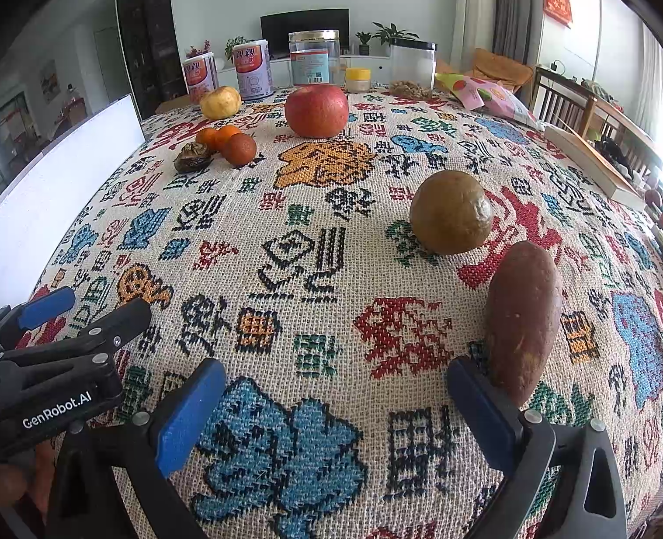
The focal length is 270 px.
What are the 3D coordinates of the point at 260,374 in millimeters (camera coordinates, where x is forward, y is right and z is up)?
(107, -31, -45)

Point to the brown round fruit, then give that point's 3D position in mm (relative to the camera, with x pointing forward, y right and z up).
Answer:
[451, 212], at (122, 59, 29)

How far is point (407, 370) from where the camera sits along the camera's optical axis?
106 mm

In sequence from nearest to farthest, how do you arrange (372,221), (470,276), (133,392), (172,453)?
(172,453) < (133,392) < (470,276) < (372,221)

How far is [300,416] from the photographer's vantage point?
0.311 feet

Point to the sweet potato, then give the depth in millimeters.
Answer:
(522, 319), 87 millimeters

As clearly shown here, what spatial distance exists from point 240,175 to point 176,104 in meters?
2.84

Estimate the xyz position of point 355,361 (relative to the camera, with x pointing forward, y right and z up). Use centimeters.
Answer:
(11.0, 1.0, -3.9)

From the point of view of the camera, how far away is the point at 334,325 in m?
0.12

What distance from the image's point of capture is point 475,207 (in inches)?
4.65

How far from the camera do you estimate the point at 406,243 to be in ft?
0.51

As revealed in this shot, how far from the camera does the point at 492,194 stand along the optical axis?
193 mm

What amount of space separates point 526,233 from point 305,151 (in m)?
0.20

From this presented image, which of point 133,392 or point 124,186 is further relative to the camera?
point 124,186

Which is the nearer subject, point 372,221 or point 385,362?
point 385,362

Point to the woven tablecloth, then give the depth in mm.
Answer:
(313, 262), 147 mm

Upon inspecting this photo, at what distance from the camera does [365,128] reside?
0.27m

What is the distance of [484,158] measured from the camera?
0.23m

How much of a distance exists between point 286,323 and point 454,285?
0.09 m

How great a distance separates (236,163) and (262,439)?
0.22 meters
